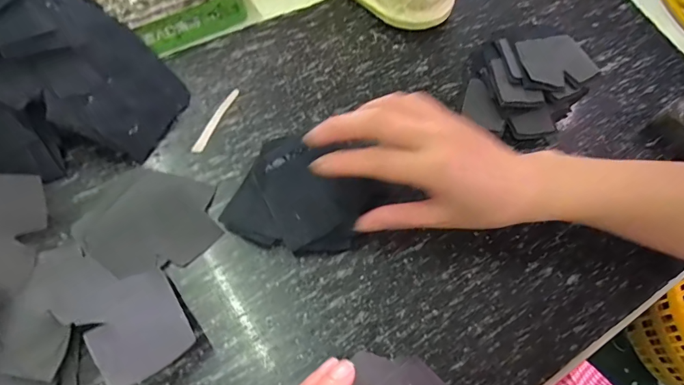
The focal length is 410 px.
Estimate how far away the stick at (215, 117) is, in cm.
33.9
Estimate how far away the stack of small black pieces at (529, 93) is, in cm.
38.0
